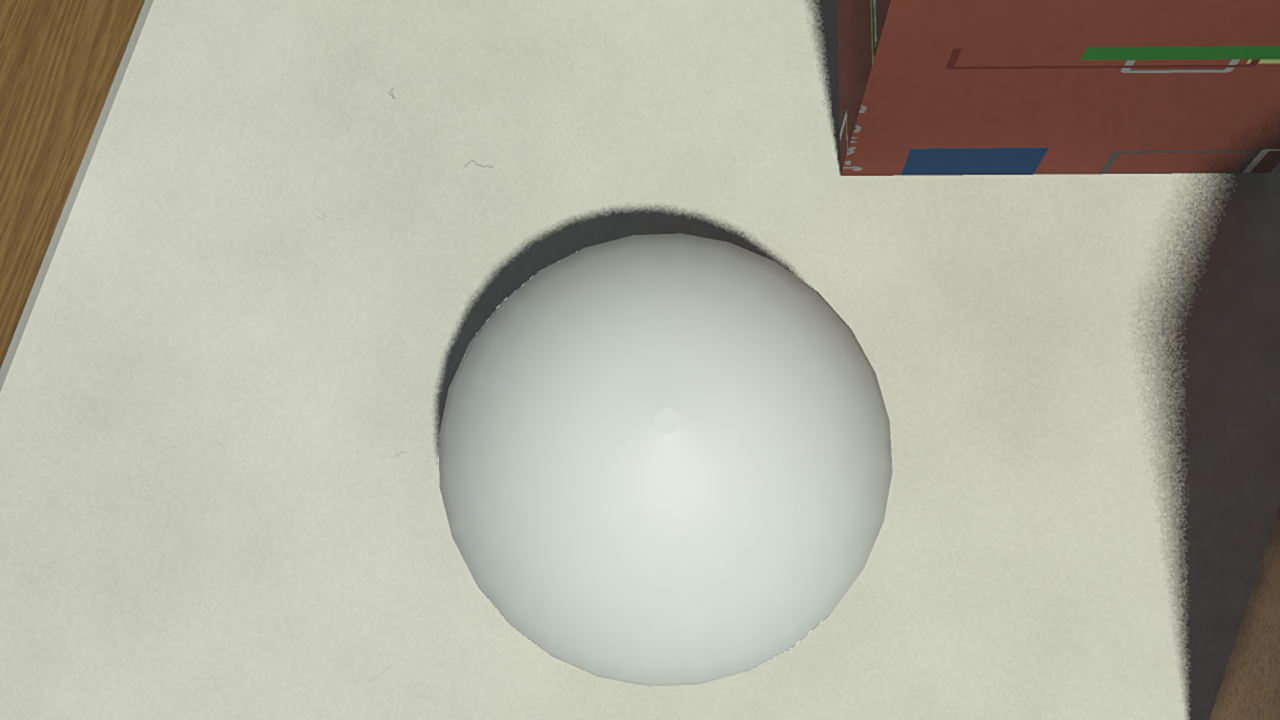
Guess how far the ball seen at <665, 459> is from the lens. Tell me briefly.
The range from the camera to the ball seen at <665, 459> is 34.4 centimeters.
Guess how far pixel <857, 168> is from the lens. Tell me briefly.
The range from the camera to pixel <857, 168> is 41.4 centimeters.
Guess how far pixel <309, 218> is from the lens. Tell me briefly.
The range from the camera to pixel <309, 218> is 41.8 centimeters.
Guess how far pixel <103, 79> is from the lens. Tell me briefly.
The range from the camera to pixel <103, 79> is 135.9 centimeters.
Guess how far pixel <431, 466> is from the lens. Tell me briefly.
The range from the camera to pixel <431, 466> is 41.1 centimeters.
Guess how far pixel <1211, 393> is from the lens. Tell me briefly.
The range from the camera to pixel <1211, 393> is 41.2 centimeters.
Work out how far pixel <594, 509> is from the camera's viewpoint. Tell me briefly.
Relative to the camera, pixel <594, 509> sits at a depth of 34.5 centimeters.
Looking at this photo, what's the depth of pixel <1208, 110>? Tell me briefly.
Pixel <1208, 110> has a depth from the camera of 38.3 centimeters.
